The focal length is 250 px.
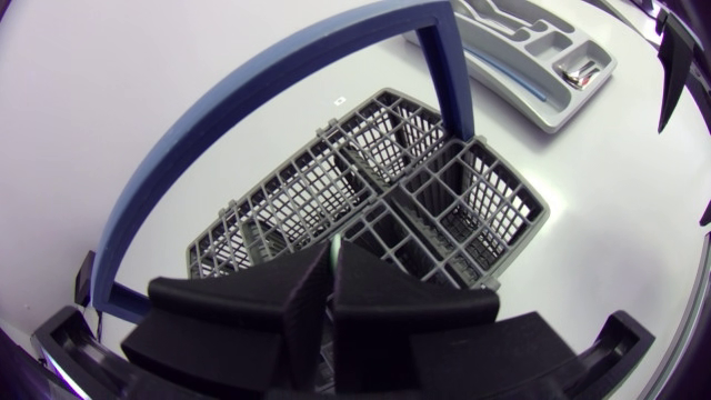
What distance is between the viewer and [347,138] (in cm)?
17.5

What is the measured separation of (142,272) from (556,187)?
0.698 metres

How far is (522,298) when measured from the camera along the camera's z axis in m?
0.166

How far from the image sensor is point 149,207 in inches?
2.42

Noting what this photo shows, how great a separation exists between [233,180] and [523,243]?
40.0cm

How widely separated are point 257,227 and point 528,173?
26.9 centimetres

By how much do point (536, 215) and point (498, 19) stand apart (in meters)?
0.473

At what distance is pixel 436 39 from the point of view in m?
0.084

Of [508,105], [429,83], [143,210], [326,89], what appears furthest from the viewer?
[326,89]

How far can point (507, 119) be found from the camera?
10.28 inches

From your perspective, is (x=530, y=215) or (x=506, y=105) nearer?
(x=530, y=215)

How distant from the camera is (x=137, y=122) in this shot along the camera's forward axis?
17.36 inches

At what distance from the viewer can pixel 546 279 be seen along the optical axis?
0.536ft

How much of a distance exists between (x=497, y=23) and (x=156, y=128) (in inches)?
31.22

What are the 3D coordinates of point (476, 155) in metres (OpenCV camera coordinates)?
(0.077, -0.015, 0.133)

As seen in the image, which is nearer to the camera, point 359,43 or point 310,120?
point 359,43

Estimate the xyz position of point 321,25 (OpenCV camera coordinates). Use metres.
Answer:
(-0.007, -0.047, 0.066)

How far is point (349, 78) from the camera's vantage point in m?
0.415

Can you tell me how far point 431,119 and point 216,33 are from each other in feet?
1.700

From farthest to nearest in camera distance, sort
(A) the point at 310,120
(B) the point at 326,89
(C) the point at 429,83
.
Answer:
1. (B) the point at 326,89
2. (A) the point at 310,120
3. (C) the point at 429,83

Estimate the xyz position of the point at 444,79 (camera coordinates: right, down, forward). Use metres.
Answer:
(0.046, -0.047, 0.102)

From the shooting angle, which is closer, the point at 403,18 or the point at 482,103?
the point at 403,18

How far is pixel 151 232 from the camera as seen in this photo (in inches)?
16.80
